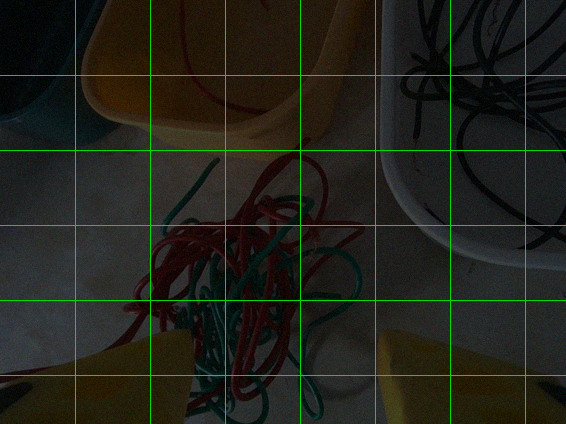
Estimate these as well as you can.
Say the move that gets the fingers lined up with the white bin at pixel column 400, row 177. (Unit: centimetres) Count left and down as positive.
-4.6, -2.6

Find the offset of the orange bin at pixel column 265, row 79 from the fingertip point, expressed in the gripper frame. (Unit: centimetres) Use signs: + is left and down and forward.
1.2, -5.2, 19.8

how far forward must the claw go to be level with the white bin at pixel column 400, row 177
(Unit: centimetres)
6.1

